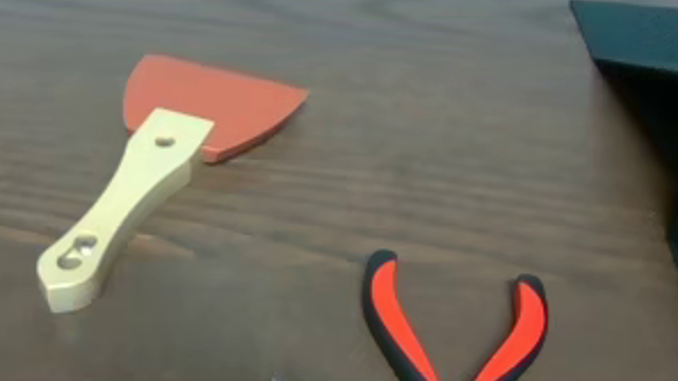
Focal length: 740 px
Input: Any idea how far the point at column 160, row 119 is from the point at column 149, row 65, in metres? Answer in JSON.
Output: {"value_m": 0.051}
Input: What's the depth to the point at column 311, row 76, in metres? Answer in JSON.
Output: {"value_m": 0.444}
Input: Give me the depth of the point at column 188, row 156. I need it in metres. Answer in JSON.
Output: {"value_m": 0.352}
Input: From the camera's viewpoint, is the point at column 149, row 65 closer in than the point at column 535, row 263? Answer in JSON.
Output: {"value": false}
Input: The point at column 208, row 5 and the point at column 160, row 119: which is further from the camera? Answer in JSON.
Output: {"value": "point at column 208, row 5"}
